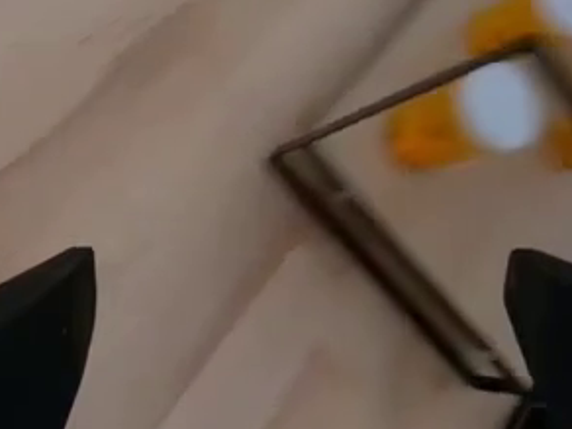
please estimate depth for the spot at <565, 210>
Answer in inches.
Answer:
17.1 in
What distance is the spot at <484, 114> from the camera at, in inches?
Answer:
12.0 in
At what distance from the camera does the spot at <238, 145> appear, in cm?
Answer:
35.9 cm
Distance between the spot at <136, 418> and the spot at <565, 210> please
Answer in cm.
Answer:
30.5 cm
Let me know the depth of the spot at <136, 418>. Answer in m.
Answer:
0.310 m
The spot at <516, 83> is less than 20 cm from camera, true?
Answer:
no
